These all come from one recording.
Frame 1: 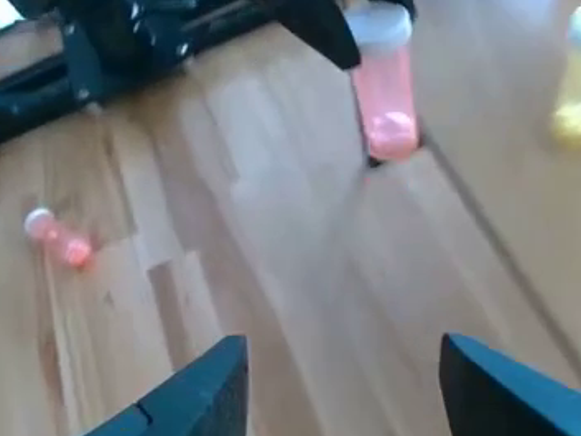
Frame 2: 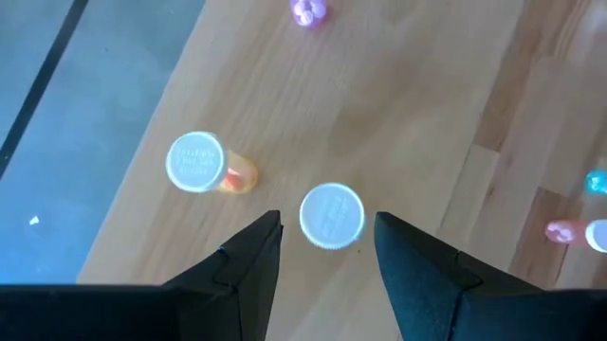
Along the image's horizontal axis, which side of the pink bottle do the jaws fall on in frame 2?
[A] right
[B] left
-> B
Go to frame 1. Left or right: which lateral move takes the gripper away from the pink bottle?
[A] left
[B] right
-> A
